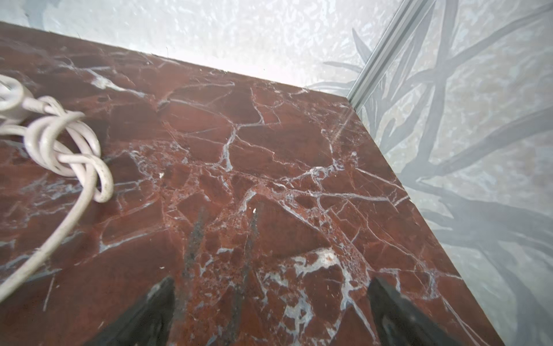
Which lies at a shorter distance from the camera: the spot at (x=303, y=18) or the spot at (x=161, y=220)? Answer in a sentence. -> Looking at the spot at (x=303, y=18) and the spot at (x=161, y=220), what sits nearer the lens is the spot at (x=161, y=220).
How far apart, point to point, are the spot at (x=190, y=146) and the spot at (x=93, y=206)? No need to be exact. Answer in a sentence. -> The vector from the spot at (x=190, y=146) to the spot at (x=93, y=206) has a length of 105 millimetres.
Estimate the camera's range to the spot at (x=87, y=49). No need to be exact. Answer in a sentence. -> The z-distance from the camera to the spot at (x=87, y=49) is 292 millimetres.
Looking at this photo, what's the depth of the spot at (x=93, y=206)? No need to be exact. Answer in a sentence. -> Measured from the camera, the spot at (x=93, y=206) is 166 millimetres away.
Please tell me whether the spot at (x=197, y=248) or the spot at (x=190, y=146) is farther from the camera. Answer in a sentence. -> Between the spot at (x=190, y=146) and the spot at (x=197, y=248), the one that lies farther from the camera is the spot at (x=190, y=146).
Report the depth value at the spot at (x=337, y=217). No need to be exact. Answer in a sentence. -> The camera sees the spot at (x=337, y=217) at a depth of 235 millimetres.
